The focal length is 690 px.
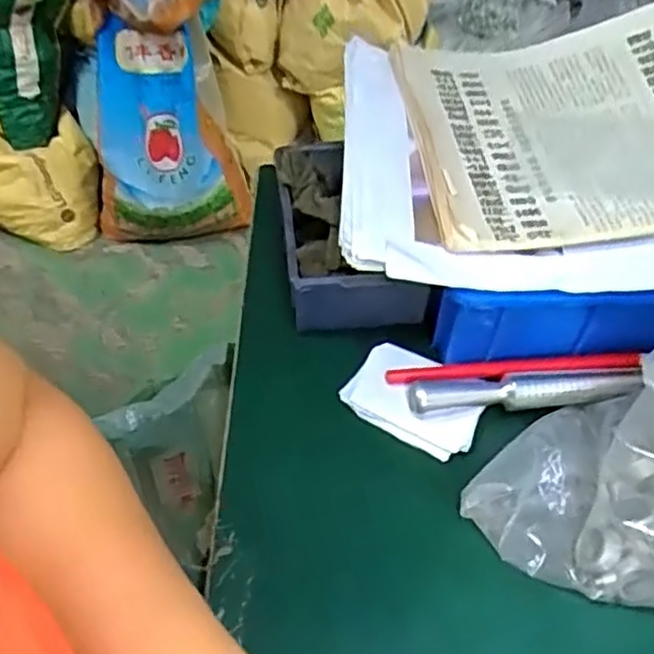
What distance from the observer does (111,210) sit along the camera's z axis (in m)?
1.669

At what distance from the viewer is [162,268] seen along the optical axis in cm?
162.0

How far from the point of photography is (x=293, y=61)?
4.993 feet

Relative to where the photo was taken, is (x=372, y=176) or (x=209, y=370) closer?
(x=372, y=176)

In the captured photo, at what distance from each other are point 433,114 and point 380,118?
0.034 metres

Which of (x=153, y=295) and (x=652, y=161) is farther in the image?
(x=153, y=295)

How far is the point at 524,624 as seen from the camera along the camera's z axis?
0.347 meters

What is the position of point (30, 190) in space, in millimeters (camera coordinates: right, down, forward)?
(-703, -311, 1663)

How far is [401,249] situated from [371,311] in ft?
0.256

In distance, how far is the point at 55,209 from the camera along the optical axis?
5.447ft

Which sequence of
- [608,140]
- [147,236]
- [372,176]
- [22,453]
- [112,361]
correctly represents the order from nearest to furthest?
[22,453] < [372,176] < [608,140] < [112,361] < [147,236]

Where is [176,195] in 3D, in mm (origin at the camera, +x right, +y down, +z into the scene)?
(-333, -277, 1550)

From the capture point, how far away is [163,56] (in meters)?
1.472

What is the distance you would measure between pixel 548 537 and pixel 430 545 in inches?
2.54

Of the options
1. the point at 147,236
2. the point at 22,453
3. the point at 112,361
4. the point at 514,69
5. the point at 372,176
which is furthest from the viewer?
the point at 147,236

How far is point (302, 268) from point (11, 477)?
0.768ft

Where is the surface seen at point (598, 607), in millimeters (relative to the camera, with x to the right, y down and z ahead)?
(143, 149, 351)

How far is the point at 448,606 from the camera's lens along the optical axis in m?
0.357

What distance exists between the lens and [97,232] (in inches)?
67.22

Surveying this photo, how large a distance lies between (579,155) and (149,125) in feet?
4.071

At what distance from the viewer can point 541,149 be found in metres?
0.455

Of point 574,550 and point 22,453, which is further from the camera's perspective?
point 574,550

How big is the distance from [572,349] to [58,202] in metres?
1.476
